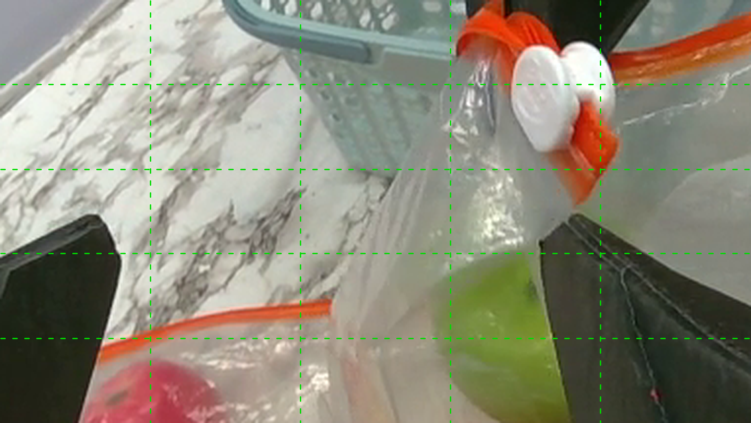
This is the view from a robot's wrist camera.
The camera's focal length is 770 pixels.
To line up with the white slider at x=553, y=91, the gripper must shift right.
